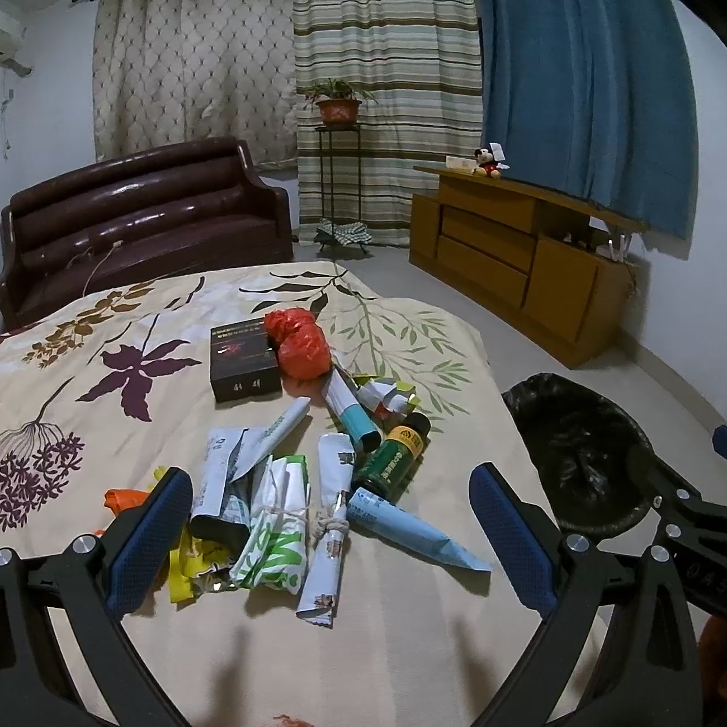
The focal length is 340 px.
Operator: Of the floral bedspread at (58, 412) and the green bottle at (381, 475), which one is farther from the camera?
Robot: The floral bedspread.
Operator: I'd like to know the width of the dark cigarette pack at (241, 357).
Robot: Approximately 5.5 centimeters.
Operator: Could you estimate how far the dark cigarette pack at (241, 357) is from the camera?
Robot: Approximately 27.9 centimeters.
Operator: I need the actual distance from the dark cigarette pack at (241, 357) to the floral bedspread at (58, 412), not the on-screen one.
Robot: Approximately 19.4 centimeters.
